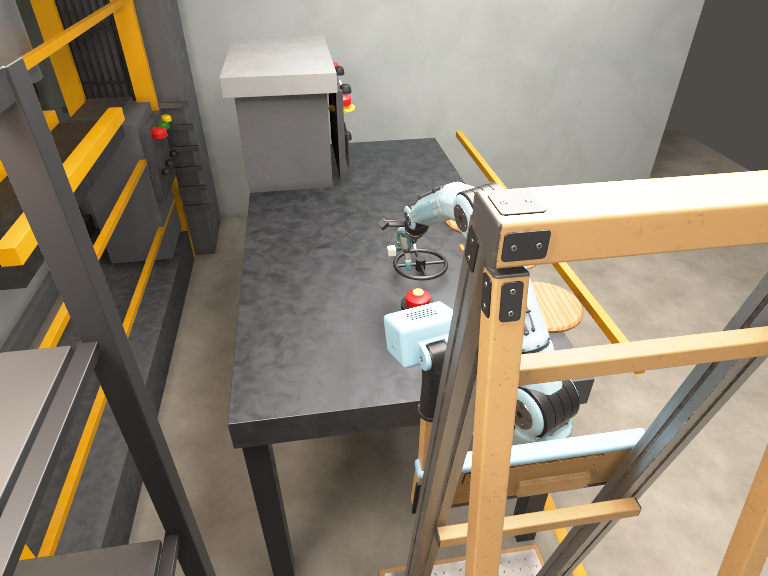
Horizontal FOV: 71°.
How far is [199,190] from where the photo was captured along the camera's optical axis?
3.365 m

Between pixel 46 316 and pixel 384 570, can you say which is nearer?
pixel 384 570

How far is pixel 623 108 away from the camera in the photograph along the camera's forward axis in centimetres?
406.4

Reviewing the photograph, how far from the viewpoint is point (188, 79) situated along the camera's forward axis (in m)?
3.319

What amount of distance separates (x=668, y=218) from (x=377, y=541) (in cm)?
185.6

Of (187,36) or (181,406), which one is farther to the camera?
(187,36)

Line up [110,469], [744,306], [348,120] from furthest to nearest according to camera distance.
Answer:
1. [348,120]
2. [110,469]
3. [744,306]

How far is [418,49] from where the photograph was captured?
11.745 feet

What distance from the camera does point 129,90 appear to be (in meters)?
2.976

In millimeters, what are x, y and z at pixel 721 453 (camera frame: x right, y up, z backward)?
(1477, -724, -2340)

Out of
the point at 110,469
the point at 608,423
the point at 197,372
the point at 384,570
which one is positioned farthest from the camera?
the point at 197,372

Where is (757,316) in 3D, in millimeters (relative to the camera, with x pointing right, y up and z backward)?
(502, -38, -718)

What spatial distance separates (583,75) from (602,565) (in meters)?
3.253

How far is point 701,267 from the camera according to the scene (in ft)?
11.567

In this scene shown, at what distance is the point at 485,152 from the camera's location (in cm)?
409.4

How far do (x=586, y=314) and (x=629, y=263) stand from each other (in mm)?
707

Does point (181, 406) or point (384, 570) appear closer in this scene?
point (384, 570)

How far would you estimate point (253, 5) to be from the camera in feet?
10.753

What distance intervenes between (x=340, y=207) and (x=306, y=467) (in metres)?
1.126

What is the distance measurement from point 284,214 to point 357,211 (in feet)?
1.019

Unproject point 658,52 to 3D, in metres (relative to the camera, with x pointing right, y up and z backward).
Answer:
(1.979, 1.698, -3.854)

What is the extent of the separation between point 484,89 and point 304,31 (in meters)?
1.306

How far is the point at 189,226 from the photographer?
3.518 meters
